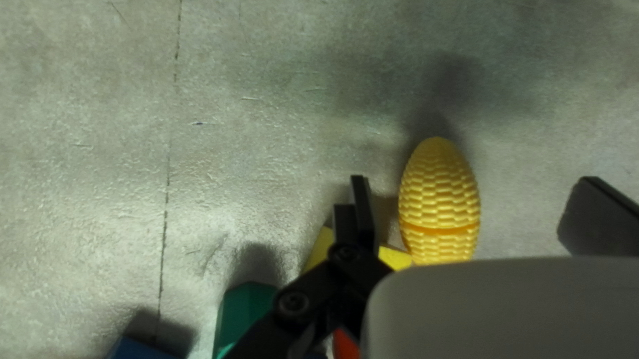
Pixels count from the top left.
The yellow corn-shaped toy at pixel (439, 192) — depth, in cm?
15.7 centimeters
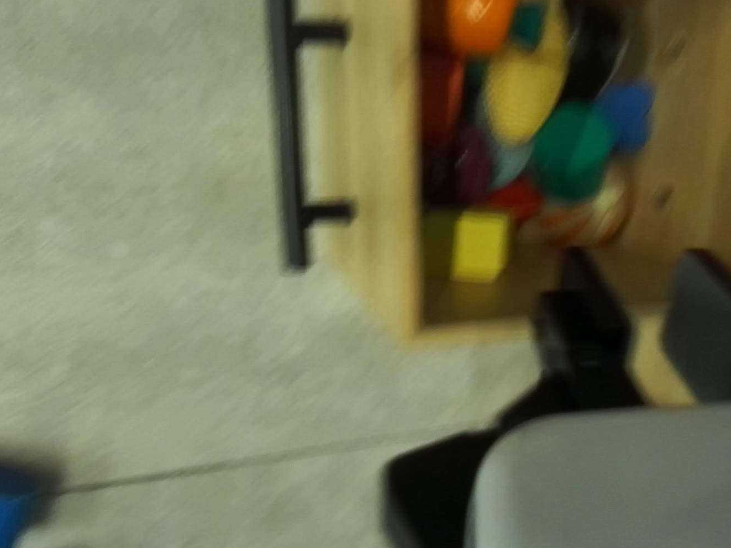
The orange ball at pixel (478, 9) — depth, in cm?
23.9 centimeters
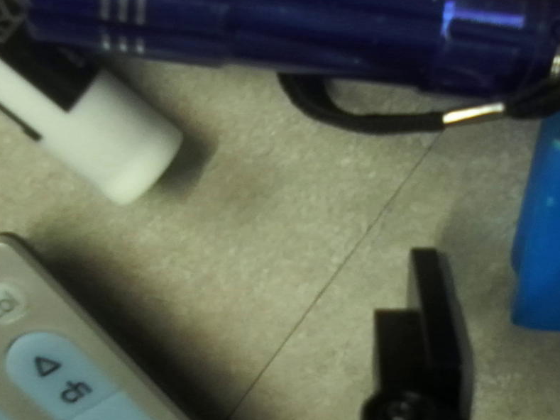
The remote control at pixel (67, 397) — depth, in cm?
15.6 centimeters
